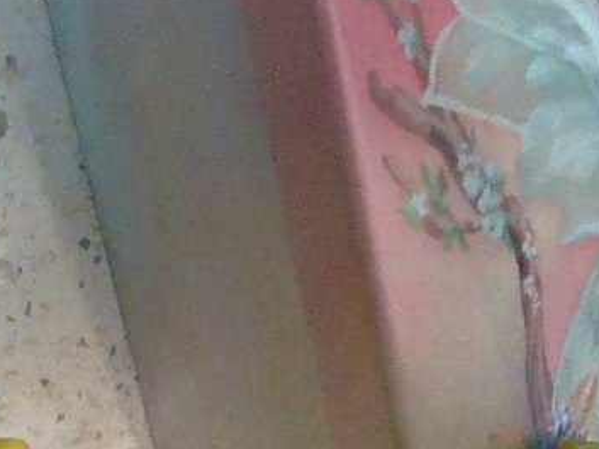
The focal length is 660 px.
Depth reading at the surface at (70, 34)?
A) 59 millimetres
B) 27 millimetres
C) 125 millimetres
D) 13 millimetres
C)
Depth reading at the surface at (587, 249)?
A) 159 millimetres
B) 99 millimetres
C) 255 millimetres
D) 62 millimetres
B)
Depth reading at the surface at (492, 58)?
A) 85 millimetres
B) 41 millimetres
A)
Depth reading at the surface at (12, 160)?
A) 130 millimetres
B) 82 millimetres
A)
